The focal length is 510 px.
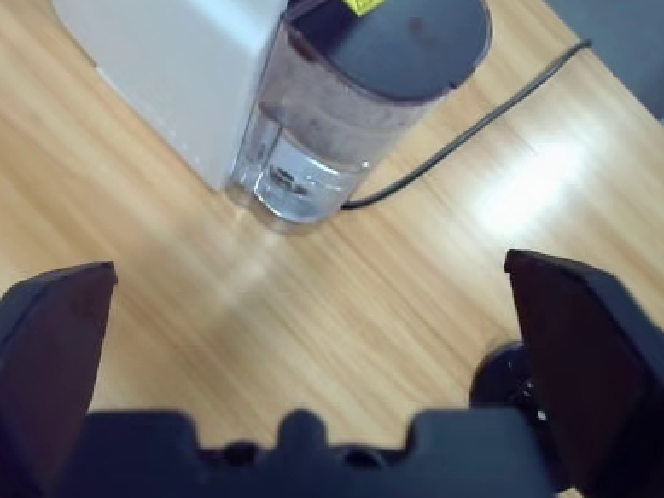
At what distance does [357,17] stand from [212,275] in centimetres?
18.4

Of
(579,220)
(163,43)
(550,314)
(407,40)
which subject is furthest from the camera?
(579,220)

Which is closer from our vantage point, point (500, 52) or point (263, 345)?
point (263, 345)

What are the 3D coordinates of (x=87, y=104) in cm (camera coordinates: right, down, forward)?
(-17.0, -10.0, 35.2)

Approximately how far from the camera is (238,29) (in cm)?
23.4

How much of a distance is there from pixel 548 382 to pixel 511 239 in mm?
356

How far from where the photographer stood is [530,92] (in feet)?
1.66

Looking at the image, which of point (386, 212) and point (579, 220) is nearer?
point (386, 212)

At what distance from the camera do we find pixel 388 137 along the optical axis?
0.25 metres

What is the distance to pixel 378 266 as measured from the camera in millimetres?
386

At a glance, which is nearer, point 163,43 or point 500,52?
point 163,43

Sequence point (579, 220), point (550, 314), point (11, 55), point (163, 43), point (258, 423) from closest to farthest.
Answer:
1. point (550, 314)
2. point (163, 43)
3. point (258, 423)
4. point (11, 55)
5. point (579, 220)

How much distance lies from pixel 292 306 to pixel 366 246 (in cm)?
7.7

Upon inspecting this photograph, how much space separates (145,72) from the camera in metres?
0.32

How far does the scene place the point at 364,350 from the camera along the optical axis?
0.36m

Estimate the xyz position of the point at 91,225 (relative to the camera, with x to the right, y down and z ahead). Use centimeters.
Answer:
(-15.6, -1.5, 32.3)

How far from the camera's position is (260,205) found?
0.35 metres

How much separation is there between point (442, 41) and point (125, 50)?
0.20 m

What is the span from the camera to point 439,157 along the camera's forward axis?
439 millimetres

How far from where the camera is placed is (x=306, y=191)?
1.024 ft

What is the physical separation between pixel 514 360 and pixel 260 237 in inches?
8.31

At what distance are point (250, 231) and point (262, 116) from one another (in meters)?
0.11

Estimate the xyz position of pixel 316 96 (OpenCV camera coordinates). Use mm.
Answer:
(-7, -68, 234)
